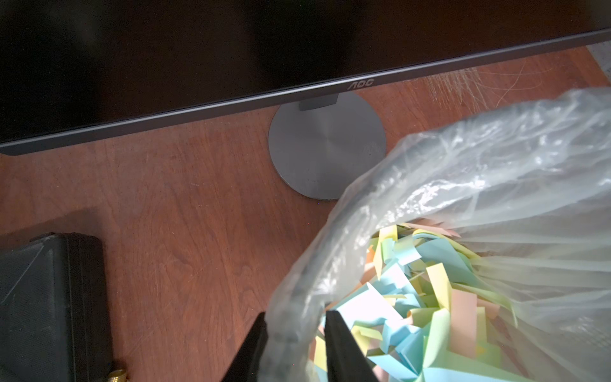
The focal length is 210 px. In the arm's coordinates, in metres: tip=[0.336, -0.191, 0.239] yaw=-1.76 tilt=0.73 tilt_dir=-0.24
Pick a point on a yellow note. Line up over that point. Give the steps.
Yellow note: at (438, 276)
Going straight down, the gripper lands at: (302, 313)
Gap right in the picture ≈ 0.116 m
Gap up in the picture ≈ 0.006 m
Picture right, in the arm's axes = (cos(yaw), sin(yaw)) = (cos(-1.76), sin(-1.76)) = (-0.188, -0.982)
Picture up, in the arm's axes = (-sin(yaw), cos(yaw)) = (0.982, -0.188)
Move = gap right × picture right + gap up × picture up = 0.116 × (-0.188, -0.982) + 0.006 × (0.982, -0.188) = (-0.016, -0.115) m
Target = tip + move = (0.336, -0.191) + (-0.016, -0.115) = (0.320, -0.306) m
Length of the move = √((-0.016)² + (-0.115)²) = 0.116 m
Lined up before moving (within 0.02 m)? 0.116 ≥ 0.02, so no
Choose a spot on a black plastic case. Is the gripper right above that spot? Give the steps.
Black plastic case: at (56, 344)
Going straight down, the gripper lands at: (302, 313)
Gap right in the picture ≈ -0.264 m
Gap up in the picture ≈ -0.067 m
Picture right, in the arm's axes = (cos(yaw), sin(yaw)) = (cos(-1.76), sin(-1.76)) = (-0.188, -0.982)
Picture up, in the arm's axes = (-sin(yaw), cos(yaw)) = (0.982, -0.188)
Move = gap right × picture right + gap up × picture up = -0.264 × (-0.188, -0.982) + (-0.067) × (0.982, -0.188) = (-0.016, 0.272) m
Target = tip + move = (0.336, -0.191) + (-0.016, 0.272) = (0.320, 0.081) m
Length of the move = √((-0.016)² + 0.272²) = 0.272 m
Lined up (within 0.02 m)? 0.272 ≥ 0.02, so no
